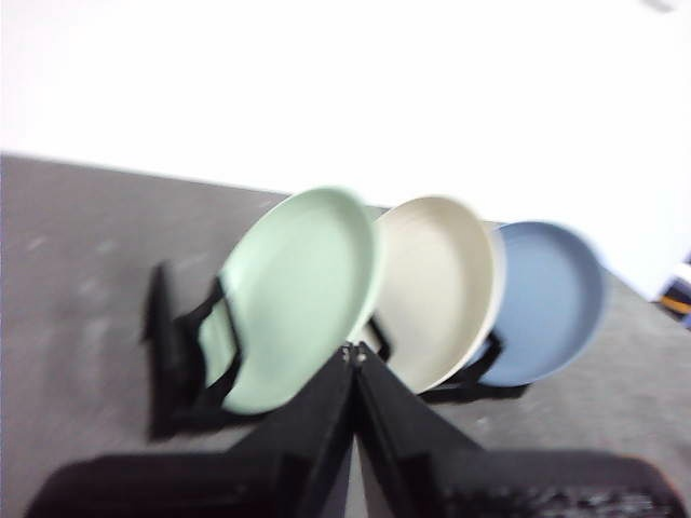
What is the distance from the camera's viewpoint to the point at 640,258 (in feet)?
4.513

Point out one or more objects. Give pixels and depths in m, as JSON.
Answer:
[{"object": "green plate", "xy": [303, 292], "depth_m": 0.426}]

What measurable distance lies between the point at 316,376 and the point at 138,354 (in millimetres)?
366

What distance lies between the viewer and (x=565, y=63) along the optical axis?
0.873 meters

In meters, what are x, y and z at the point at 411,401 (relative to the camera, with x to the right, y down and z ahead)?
(0.011, 0.027, 0.094)

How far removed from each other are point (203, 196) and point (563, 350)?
498mm

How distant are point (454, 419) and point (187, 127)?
1.673 feet

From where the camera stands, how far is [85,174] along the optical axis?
634mm

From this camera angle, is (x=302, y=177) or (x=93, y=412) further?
(x=302, y=177)

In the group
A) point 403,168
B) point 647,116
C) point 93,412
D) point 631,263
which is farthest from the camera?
point 631,263

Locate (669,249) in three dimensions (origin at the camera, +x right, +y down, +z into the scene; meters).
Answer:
(0.907, -0.029, 1.413)

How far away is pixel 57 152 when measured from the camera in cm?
63.6

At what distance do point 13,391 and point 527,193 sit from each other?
952 millimetres

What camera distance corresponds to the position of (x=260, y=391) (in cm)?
37.8

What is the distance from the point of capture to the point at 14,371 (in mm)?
368

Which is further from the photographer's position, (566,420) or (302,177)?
(302,177)

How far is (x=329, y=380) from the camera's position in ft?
0.341

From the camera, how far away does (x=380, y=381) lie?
4.05 inches
